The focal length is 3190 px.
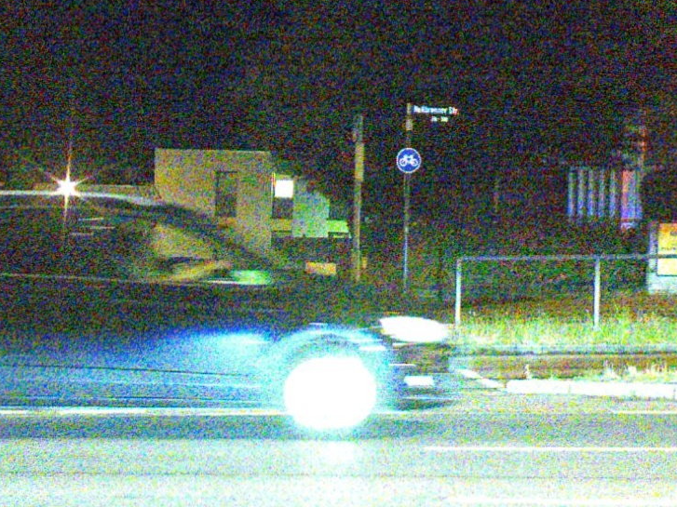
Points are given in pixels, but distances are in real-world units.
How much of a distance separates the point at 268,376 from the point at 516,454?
1833 millimetres

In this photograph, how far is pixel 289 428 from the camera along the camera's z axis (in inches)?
823

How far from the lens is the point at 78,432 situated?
21556mm

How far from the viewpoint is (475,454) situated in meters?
20.1

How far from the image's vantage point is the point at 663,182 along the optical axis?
63.3m

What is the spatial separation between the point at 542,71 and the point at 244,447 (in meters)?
37.6

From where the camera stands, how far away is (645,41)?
2326 inches

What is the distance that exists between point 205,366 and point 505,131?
38.7 m

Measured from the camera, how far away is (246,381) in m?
21.0

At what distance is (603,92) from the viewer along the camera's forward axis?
58365mm

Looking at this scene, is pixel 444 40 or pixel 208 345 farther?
pixel 444 40

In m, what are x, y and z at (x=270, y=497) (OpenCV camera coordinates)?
(-0.37, 1.31, 17.24)

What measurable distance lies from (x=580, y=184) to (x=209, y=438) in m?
50.5

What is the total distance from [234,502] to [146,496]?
0.64m

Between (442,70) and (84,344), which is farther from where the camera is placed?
(442,70)

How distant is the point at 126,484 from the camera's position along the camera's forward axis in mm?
17951

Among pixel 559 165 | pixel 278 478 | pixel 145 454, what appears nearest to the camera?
pixel 278 478

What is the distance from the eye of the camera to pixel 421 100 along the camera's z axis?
192ft

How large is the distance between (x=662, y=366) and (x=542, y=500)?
12991 millimetres

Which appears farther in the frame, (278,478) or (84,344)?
(84,344)

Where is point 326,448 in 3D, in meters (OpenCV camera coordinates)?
(-0.08, 1.25, 20.53)

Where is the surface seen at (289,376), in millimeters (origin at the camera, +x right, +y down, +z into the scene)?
(-325, 800, 20911)

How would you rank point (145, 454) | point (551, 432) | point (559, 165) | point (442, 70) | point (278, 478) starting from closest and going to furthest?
point (278, 478)
point (145, 454)
point (551, 432)
point (442, 70)
point (559, 165)
